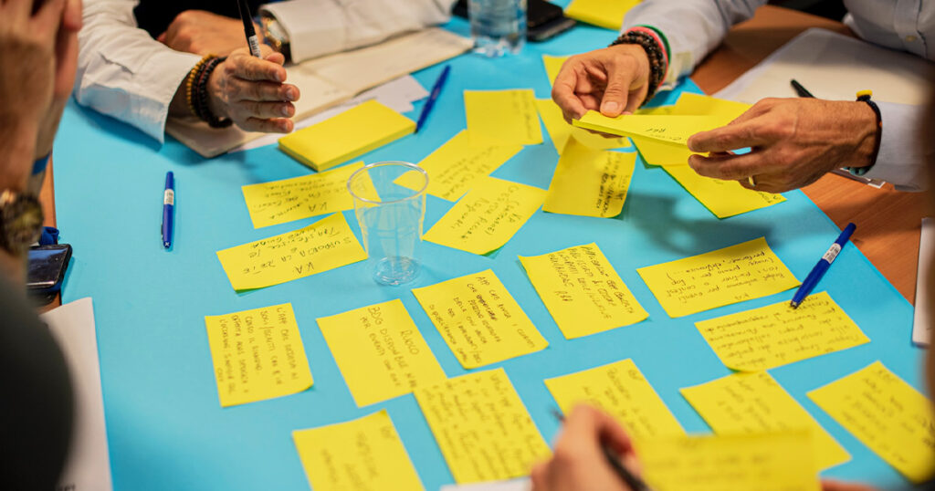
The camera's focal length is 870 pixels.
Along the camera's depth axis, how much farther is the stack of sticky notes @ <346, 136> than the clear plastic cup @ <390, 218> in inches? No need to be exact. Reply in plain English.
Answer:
The gap is 7 inches.
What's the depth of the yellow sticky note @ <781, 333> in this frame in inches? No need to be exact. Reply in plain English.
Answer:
About 25 inches from the camera.
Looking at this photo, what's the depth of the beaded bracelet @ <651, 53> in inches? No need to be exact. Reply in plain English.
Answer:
The beaded bracelet @ <651, 53> sits about 34 inches away.
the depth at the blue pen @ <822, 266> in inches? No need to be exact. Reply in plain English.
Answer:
Approximately 27 inches.
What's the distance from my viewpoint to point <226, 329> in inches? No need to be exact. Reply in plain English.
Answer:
Roughly 25 inches.
